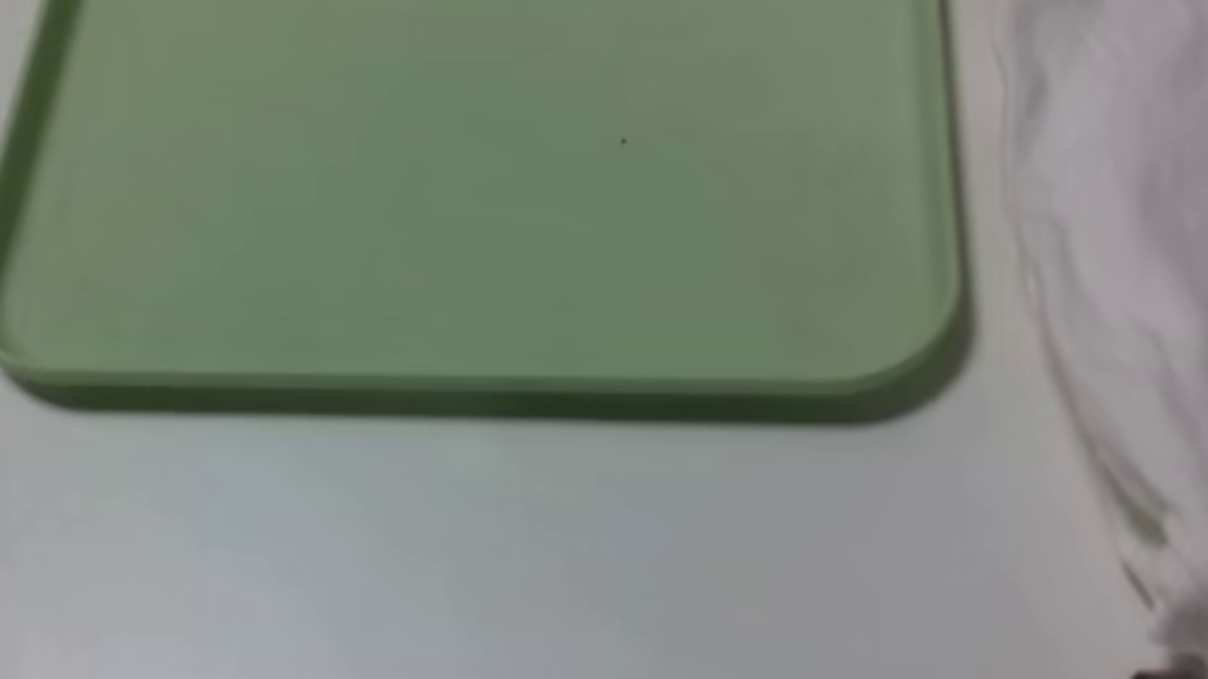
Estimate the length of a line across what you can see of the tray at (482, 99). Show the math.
True size: about 25.5 cm
Edges: (19, 100), (947, 100)
Size in pixels = 947 - 19 = 928 px
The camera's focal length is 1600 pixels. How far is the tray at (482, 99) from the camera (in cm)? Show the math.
Depth = focal length * true size / size in pixels = 1600 * 25.5 / 928 = 44.0 cm
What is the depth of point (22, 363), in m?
0.409
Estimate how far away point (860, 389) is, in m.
0.376
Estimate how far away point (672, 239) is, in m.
0.411
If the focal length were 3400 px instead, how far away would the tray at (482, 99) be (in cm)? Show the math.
Depth = focal length * true size / size in pixels = 3400 * 25.5 / 928 = 93.4 cm
